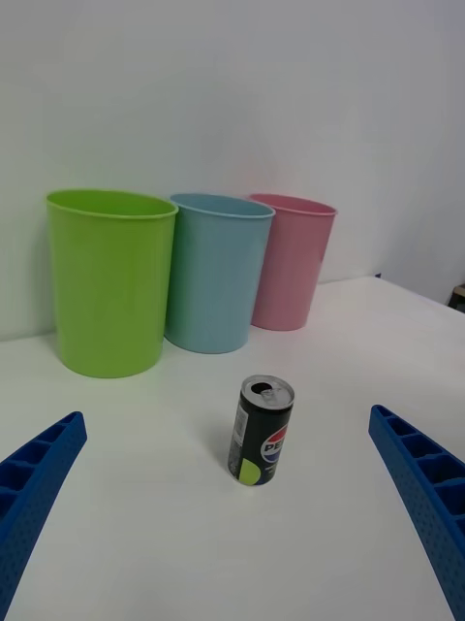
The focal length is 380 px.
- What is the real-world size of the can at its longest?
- 0.113 meters
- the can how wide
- 0.051 meters
